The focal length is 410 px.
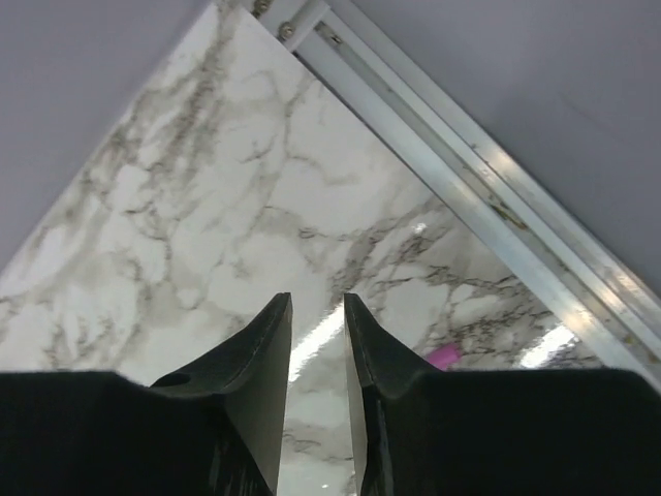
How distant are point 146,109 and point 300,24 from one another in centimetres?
14.0

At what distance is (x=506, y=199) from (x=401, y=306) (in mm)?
105

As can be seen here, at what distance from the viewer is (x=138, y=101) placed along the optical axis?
327 millimetres

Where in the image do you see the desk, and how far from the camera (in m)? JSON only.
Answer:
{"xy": [207, 207], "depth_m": 0.319}

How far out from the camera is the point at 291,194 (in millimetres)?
302

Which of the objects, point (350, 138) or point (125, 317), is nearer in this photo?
point (350, 138)

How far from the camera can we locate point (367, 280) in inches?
11.53

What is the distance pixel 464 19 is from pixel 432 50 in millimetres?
28

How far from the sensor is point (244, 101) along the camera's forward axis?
12.01 inches

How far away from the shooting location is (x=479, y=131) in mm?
285

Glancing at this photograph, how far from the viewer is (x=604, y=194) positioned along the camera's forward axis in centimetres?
25.6

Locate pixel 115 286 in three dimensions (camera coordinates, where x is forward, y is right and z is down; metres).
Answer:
(0.346, -0.187, 0.031)

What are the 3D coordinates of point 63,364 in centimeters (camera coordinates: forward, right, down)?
(36.5, -24.6, 10.4)

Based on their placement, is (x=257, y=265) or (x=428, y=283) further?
(x=257, y=265)

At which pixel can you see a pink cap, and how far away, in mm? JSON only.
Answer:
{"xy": [442, 358], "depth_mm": 284}

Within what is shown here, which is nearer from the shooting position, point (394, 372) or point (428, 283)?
point (394, 372)

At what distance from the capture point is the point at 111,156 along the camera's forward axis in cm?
33.7

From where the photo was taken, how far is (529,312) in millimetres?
269

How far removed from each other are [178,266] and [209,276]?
29 millimetres
